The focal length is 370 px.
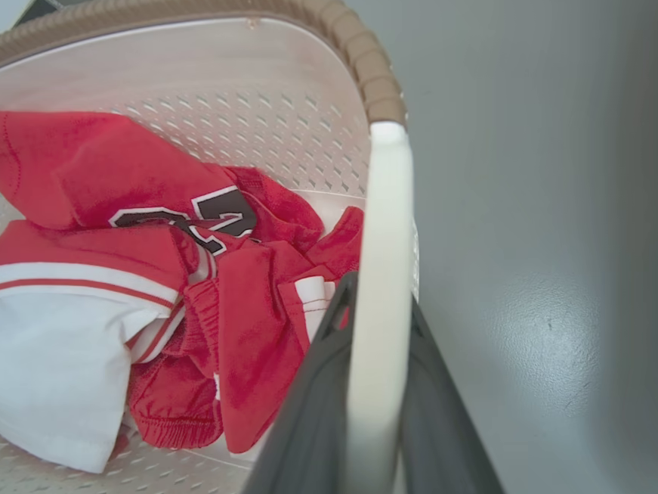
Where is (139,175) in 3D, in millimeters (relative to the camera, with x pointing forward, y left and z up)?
(215, 105, 40)

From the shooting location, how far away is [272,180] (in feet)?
0.844

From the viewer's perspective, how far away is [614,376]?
0.210 m

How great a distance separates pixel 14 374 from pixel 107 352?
53 millimetres

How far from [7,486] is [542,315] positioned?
32.6 cm

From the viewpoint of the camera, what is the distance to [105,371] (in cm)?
21.6

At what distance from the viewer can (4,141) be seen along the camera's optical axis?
0.223m

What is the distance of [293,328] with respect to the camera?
217 mm

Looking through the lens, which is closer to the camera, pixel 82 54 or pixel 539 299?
pixel 82 54

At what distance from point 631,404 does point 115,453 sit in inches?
12.63

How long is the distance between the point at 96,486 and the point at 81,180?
169 mm

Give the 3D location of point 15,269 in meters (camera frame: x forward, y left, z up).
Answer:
(0.216, 0.175, -0.013)

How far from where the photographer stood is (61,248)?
220 millimetres

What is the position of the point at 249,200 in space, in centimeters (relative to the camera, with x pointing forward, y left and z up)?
(25.6, 5.3, 3.1)

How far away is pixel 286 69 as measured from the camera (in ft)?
0.521

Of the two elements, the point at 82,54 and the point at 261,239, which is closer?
the point at 82,54

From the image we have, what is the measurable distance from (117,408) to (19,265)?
0.098 m

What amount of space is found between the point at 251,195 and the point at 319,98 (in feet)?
0.336

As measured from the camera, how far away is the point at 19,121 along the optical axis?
0.717ft

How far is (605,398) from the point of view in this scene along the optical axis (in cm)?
21.0
